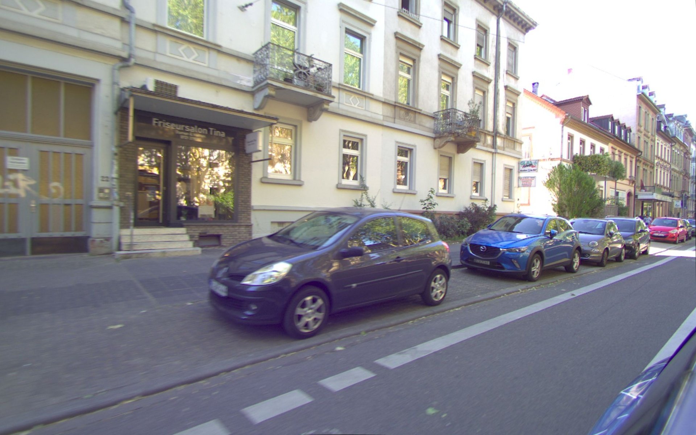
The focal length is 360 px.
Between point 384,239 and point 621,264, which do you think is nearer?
point 384,239

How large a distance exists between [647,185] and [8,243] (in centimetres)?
5450

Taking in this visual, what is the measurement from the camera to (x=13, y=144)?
288 inches

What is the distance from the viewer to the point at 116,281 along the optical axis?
5849mm

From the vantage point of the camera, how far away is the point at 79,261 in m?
7.21

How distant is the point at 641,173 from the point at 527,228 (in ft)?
144

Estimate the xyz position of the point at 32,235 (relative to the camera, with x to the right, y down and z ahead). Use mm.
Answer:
(-6537, 448, 7564)

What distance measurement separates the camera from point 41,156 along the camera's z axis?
7640 mm

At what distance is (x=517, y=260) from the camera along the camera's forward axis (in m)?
8.05

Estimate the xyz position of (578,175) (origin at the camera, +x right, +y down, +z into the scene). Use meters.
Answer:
(15.75, -2.46, 24.16)

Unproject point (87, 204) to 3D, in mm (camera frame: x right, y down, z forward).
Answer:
(-5792, -191, 8143)

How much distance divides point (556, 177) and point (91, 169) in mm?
27260

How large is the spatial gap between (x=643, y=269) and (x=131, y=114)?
13886 mm

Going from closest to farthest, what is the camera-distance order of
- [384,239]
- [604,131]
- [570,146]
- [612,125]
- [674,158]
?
1. [384,239]
2. [570,146]
3. [604,131]
4. [612,125]
5. [674,158]

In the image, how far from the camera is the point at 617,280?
28.0 feet

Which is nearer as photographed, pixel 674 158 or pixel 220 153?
pixel 220 153

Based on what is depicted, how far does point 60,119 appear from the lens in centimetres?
778

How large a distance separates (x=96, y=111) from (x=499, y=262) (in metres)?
9.71

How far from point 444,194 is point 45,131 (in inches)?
563

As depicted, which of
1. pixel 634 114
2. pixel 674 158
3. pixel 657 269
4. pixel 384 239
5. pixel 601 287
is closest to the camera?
pixel 384 239

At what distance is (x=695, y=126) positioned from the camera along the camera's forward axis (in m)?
62.5

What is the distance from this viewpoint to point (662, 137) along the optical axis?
47129mm
